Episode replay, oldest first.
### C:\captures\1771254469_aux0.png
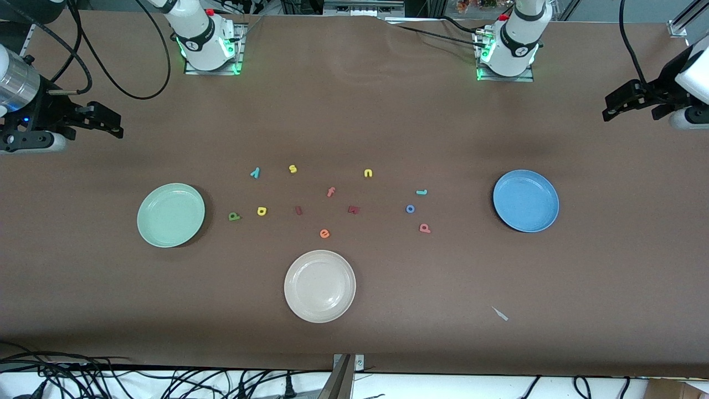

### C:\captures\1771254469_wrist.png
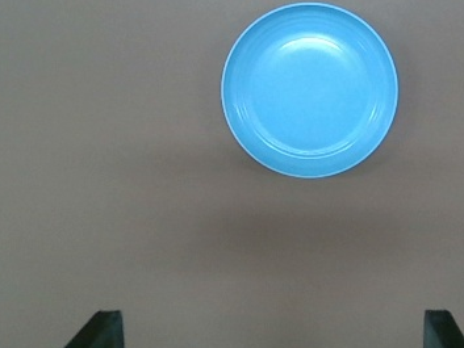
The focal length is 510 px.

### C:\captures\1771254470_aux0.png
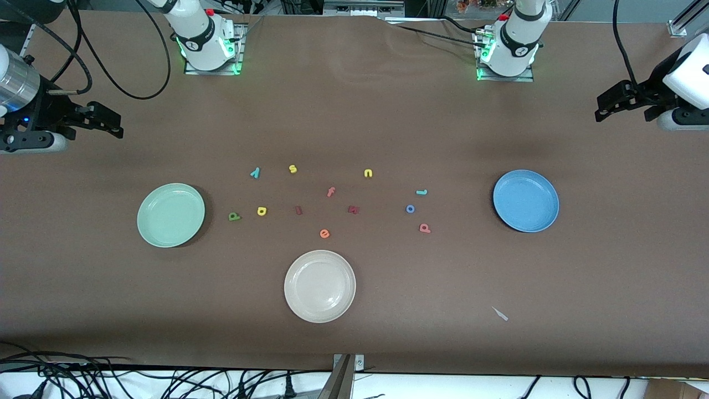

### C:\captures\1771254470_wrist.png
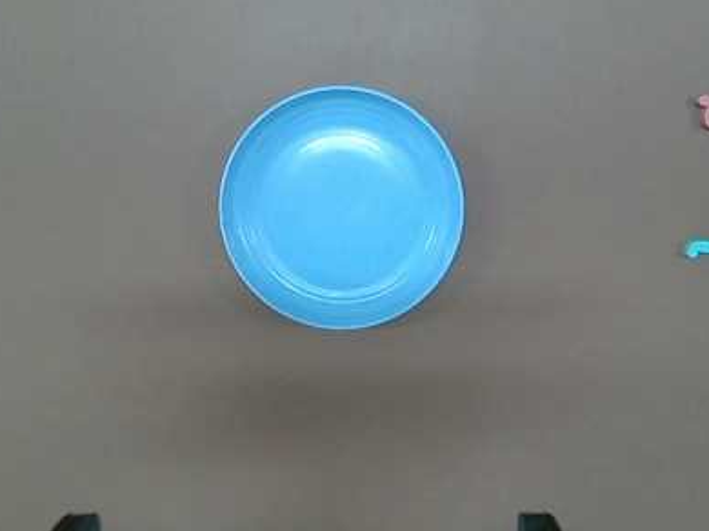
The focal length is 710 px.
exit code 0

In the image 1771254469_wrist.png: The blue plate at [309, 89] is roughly 0.199m across.
